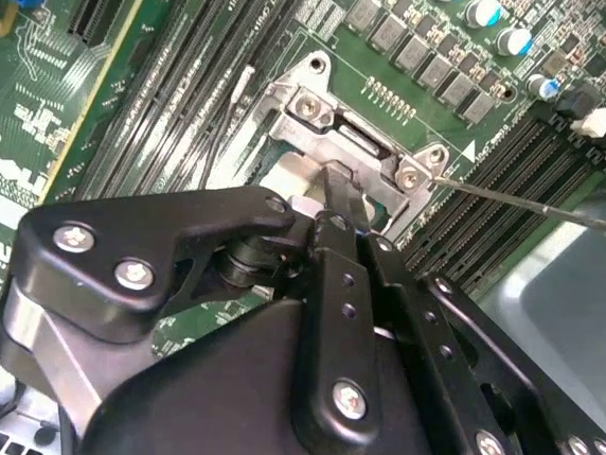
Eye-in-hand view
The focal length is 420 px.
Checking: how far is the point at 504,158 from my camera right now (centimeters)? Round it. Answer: 16
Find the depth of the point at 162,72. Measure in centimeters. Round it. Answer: 14
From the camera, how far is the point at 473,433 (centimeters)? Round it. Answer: 7
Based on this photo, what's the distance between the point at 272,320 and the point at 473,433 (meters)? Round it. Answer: 0.04
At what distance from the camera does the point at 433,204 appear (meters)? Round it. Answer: 0.17
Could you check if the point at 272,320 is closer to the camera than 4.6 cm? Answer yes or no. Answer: No
